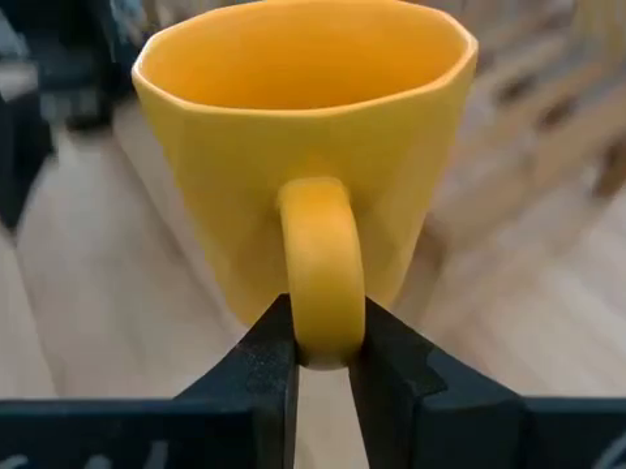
1. What's the depth to point (9, 365), in mm? Just the number.
326
2. What's the depth to point (104, 155), in mm? Just the number.
463
3. What's the depth to point (354, 357), in mm? Just the number.
86
4. What's the depth to point (500, 272), in mm? Just the number.
360
5. What's the depth to point (339, 301), in mm? Just the number.
78
6. What's the depth to point (476, 315), in mm? Just the number.
341
7. Give me the range from the camera to point (196, 261). Use mm. Just the number.
379
